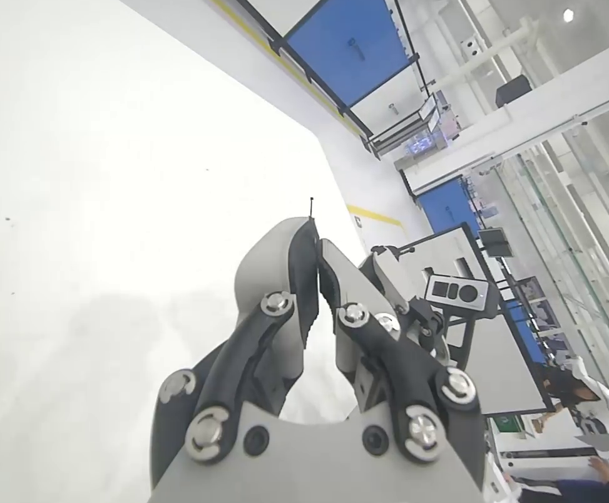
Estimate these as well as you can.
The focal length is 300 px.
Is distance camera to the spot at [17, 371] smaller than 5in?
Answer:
no
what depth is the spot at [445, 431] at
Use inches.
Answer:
Estimated at 2.6in.
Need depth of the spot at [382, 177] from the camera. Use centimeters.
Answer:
The camera is 350.3cm from the spot at [382, 177].
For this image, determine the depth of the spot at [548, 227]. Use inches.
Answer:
158.5in or so.
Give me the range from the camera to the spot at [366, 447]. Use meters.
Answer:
0.062m, roughly.
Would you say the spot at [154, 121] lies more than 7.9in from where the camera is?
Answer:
yes
